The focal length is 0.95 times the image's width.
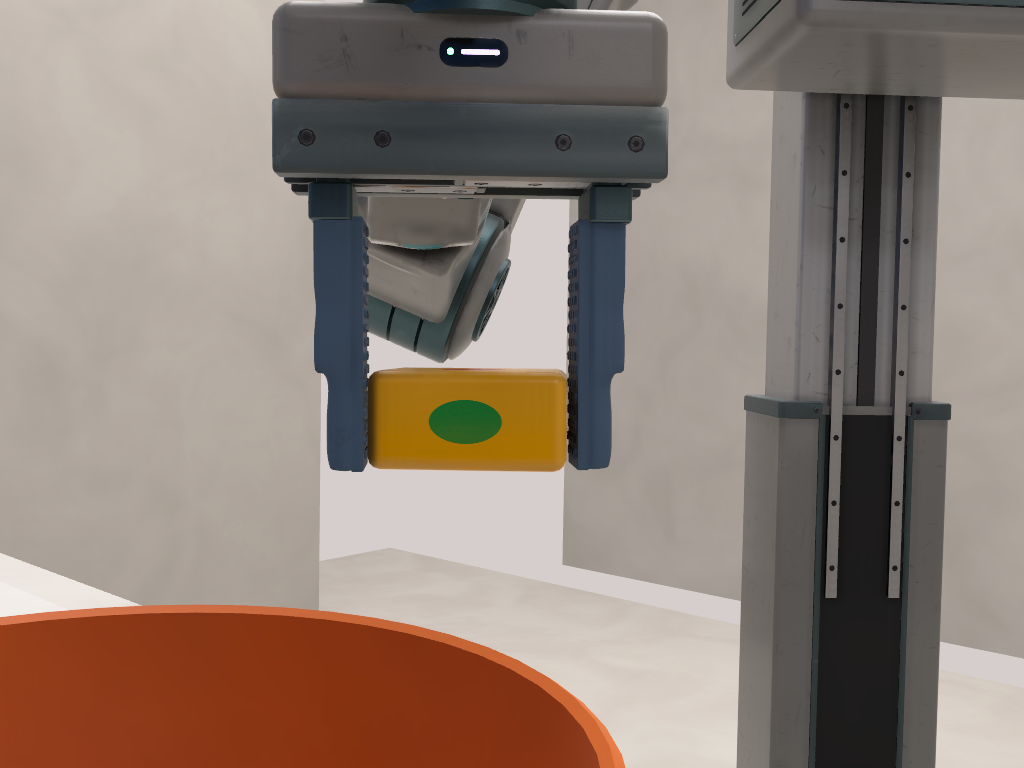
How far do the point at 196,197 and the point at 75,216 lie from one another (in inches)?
14.37

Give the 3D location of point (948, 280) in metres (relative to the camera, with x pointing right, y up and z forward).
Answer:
(1.445, 0.343, 3.249)

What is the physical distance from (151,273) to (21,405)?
1.647ft

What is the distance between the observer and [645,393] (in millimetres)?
4041

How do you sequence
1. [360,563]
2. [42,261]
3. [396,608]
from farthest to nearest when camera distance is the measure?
[360,563] → [396,608] → [42,261]

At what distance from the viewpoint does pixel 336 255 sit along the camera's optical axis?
0.284m

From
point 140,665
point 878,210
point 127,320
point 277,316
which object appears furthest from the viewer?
point 277,316

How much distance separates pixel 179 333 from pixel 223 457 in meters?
0.396

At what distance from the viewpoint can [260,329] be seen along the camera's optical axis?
9.916 feet

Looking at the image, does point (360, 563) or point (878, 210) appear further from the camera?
point (360, 563)

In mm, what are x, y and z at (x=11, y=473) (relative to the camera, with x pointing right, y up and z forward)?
(-1266, -226, 2483)

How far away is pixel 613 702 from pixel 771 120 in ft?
7.226

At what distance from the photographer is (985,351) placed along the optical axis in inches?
125.10

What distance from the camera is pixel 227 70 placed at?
290.1 centimetres

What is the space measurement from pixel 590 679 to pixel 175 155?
6.291ft

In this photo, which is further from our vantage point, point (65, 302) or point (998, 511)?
point (998, 511)

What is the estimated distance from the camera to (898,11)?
68.5 cm

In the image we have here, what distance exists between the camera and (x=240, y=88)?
2937 millimetres

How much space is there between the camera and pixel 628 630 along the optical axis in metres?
3.353

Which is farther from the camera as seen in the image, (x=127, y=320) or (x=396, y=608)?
(x=396, y=608)

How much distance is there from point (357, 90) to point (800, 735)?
0.820 meters

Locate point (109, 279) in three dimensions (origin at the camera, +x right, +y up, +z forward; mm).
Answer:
(-1089, 283, 2655)

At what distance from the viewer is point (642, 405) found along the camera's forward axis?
405.1cm
